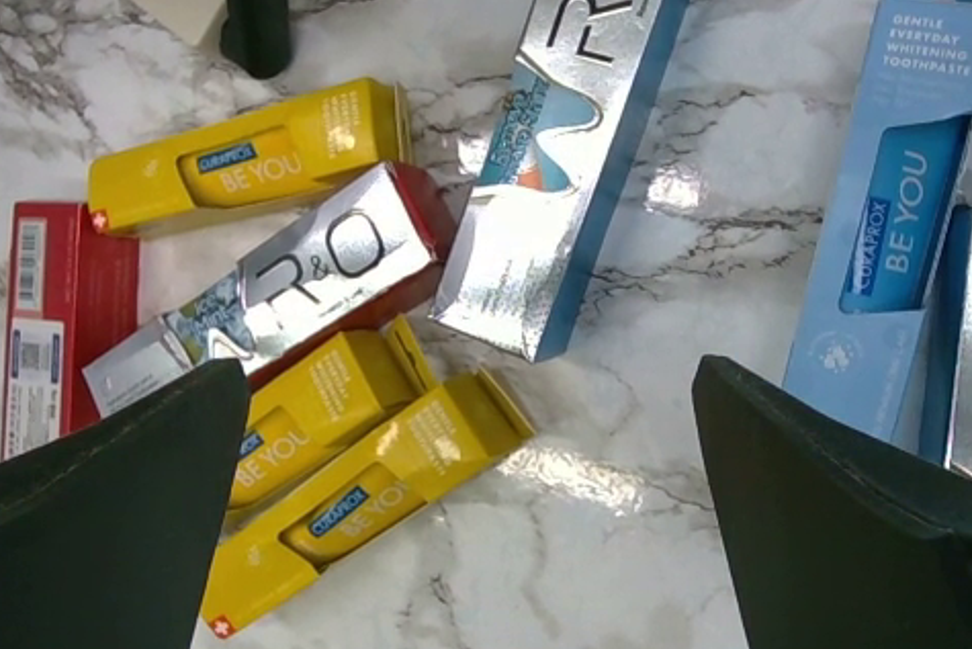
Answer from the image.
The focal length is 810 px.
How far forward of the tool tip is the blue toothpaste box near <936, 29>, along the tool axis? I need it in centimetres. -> 13.7 cm
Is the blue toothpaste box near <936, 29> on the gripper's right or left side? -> Right
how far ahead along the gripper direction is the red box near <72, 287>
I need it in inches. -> 6.2 in
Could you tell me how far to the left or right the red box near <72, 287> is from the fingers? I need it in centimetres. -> Left: 19.5 cm
